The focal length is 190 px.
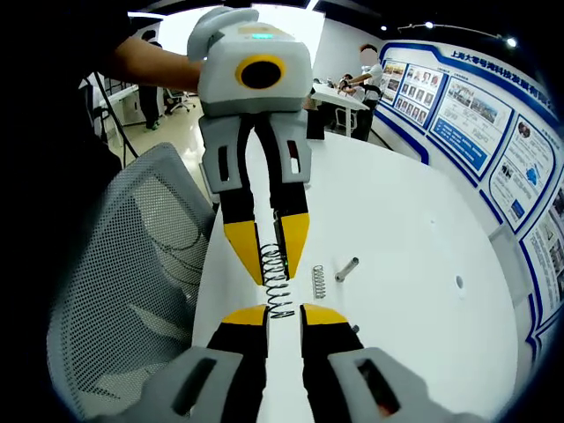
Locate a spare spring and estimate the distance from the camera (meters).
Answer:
[318,280], 0.274 meters

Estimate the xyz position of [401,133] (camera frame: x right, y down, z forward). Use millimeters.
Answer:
(2124, -1550, 2668)

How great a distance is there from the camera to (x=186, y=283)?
259 mm

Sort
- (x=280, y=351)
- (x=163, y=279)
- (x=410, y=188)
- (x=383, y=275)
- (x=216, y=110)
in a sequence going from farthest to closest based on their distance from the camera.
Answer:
1. (x=410, y=188)
2. (x=383, y=275)
3. (x=163, y=279)
4. (x=280, y=351)
5. (x=216, y=110)

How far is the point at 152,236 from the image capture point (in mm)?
213

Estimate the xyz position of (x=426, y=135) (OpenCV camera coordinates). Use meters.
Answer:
(2.179, -1.284, 2.054)

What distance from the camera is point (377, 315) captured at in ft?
0.815

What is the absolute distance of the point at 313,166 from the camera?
0.508 meters

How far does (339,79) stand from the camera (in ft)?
11.167

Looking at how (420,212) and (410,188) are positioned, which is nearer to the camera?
(420,212)

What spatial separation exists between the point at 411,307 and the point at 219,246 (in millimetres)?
365

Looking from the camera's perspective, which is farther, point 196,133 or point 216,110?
point 196,133

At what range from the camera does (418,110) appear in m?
2.125

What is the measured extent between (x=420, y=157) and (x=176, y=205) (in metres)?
3.187

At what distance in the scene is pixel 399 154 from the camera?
31.00 inches

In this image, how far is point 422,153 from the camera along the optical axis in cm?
220.0

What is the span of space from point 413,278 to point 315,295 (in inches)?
8.99

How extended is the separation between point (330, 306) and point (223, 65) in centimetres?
29.9
